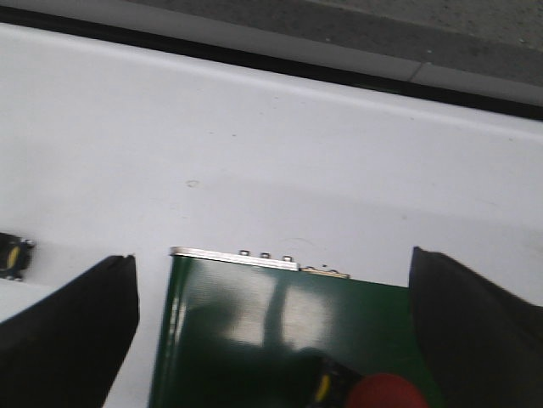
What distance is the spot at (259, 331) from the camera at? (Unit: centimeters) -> 24.8 centimeters or so.
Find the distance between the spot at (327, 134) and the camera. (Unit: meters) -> That's 0.371 meters.
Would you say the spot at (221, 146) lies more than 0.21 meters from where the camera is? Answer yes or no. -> Yes.
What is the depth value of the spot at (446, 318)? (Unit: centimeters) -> About 9.2 centimeters.
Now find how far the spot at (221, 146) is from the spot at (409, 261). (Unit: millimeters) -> Approximately 183 millimeters.
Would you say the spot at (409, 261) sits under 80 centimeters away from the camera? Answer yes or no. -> Yes.
